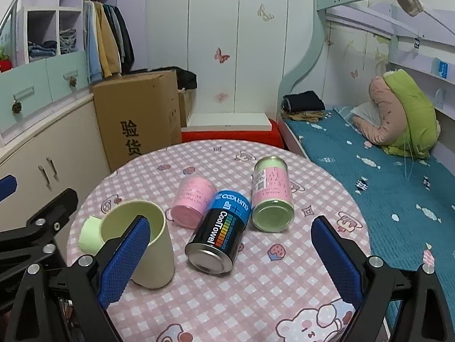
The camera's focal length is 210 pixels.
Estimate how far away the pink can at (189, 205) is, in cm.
35.4
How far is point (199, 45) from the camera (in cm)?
152.7
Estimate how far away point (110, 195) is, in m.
0.401
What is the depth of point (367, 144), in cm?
125.2
